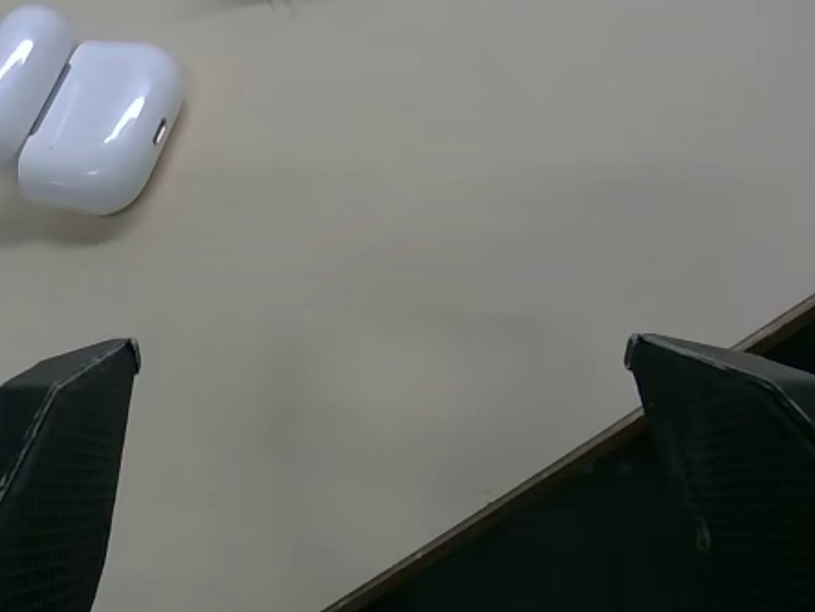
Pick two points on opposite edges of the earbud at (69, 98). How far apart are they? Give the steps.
Real size ≈ 4.5 cm
Edge pixels: (25, 195), (96, 42)
Size in the image = sqrt((96 - 25)^2 + (195 - 42)^2) = 169 px
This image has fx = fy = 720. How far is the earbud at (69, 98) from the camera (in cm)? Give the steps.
Distance from the camera = focal length * real size / size in the image = 720 * 4.5 / 169 = 19.2 cm
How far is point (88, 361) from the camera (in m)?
0.087
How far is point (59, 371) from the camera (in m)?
0.081
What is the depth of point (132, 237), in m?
0.188
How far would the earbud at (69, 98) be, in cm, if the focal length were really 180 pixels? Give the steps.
Distance from the camera = focal length * real size / size in the image = 180 * 4.5 / 169 = 4.8 cm
